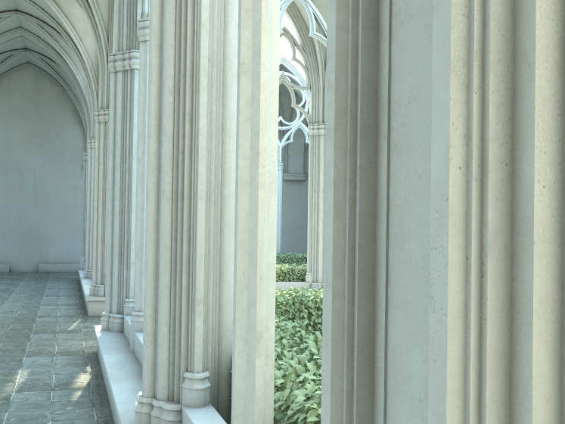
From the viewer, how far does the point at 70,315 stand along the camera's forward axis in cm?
1296

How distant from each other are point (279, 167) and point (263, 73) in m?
20.4

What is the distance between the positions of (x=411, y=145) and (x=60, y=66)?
21.9 m

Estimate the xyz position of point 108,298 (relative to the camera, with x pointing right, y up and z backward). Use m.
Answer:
(-2.33, -1.16, -8.92)

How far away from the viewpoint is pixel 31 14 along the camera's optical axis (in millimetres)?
18645

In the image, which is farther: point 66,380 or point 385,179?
point 66,380

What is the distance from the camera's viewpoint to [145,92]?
745 centimetres

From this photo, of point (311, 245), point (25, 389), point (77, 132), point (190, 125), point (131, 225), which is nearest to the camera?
point (190, 125)

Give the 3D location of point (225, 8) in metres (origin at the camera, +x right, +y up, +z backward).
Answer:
(-0.39, 1.41, -4.66)

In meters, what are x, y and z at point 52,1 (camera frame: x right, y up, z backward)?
(-5.61, 5.14, -16.28)

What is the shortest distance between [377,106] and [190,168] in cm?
324

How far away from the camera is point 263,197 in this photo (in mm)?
3027

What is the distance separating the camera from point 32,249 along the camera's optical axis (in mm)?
24820

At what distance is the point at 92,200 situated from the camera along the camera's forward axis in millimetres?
17670

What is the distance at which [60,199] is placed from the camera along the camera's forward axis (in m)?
25.1

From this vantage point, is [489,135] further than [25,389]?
No

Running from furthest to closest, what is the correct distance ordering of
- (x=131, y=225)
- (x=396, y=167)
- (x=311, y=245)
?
(x=311, y=245) → (x=131, y=225) → (x=396, y=167)

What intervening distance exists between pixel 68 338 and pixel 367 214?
9827 mm

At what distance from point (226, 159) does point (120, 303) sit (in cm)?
483

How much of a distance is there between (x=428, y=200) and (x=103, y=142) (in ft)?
42.1

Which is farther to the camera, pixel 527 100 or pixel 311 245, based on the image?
pixel 311 245

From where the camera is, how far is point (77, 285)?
762 inches

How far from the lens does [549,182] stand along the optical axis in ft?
2.83
